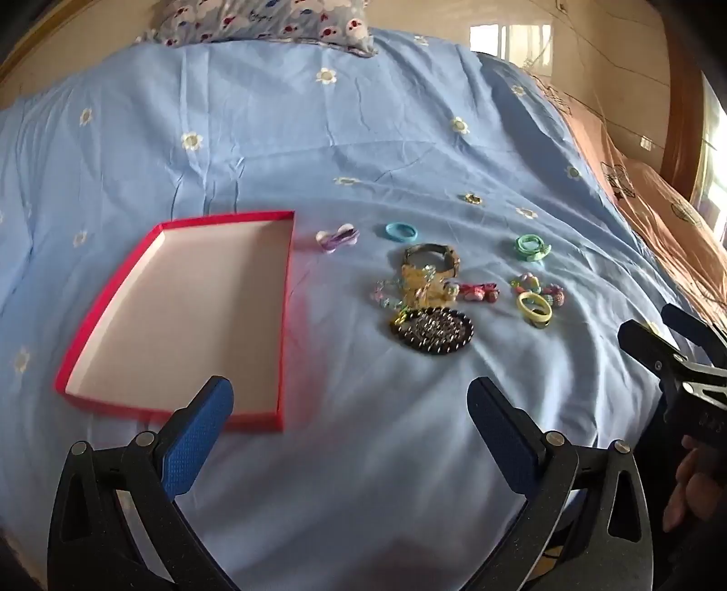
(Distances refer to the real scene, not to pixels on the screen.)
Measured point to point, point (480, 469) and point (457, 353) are 0.11 metres apart.
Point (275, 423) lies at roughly 0.18 metres from the camera.
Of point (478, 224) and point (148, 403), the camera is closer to point (148, 403).
